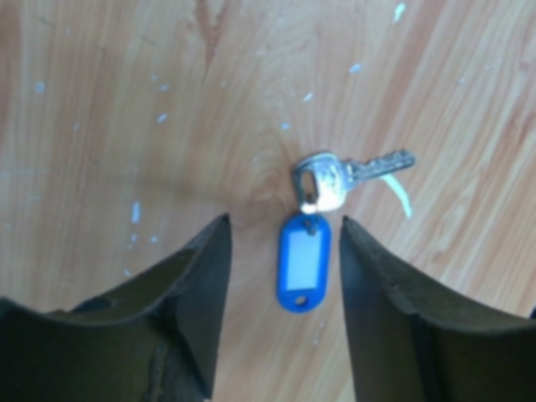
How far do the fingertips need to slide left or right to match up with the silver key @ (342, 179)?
0.9 in right
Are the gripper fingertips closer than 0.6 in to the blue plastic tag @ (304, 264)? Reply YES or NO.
NO
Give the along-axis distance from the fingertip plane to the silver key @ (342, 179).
1.0 in
